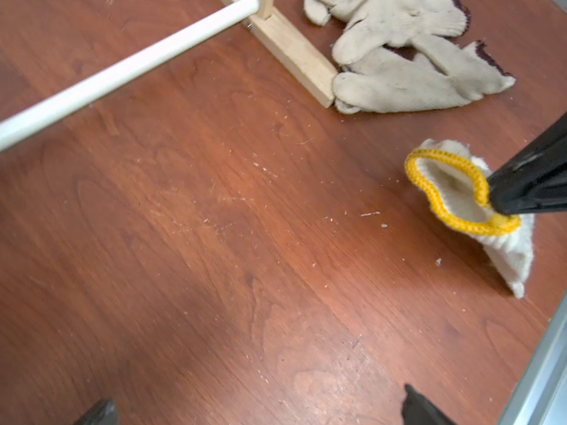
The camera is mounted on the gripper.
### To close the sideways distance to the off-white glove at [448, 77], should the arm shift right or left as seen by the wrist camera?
right

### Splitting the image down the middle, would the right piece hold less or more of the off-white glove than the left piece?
more

